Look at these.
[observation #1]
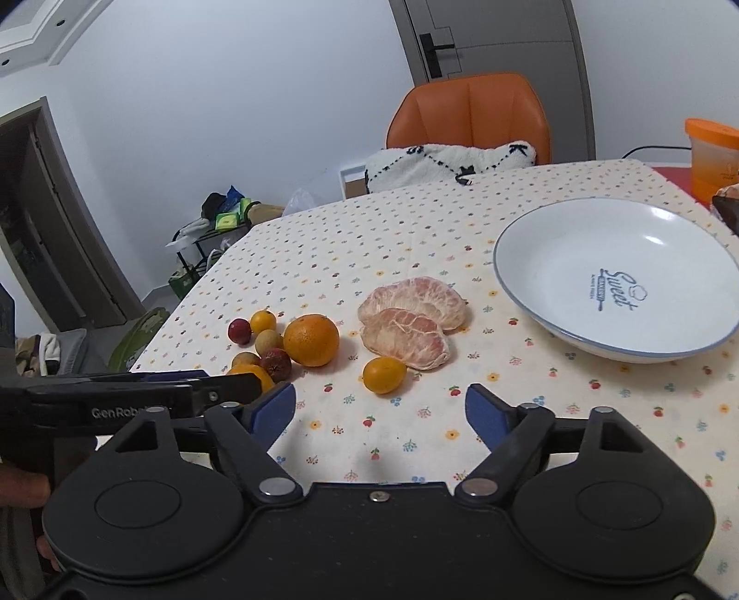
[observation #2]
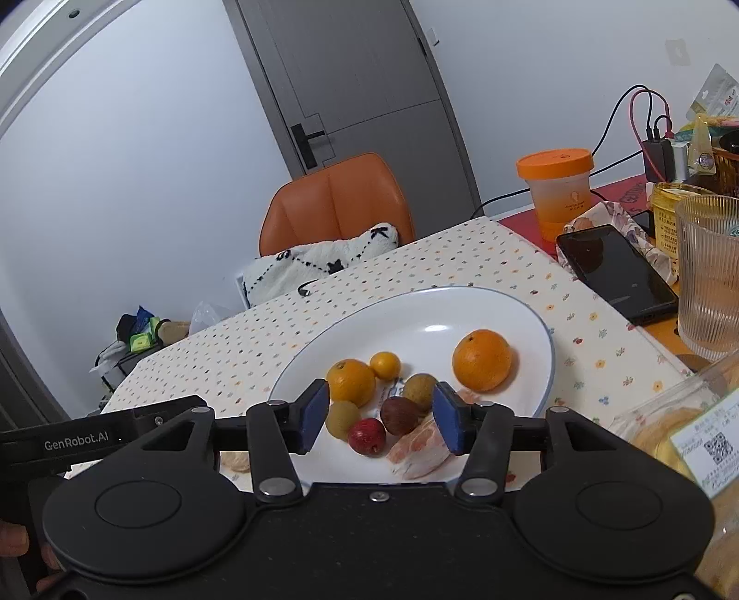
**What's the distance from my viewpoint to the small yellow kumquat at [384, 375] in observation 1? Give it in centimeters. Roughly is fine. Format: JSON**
{"answer_cm": 21}

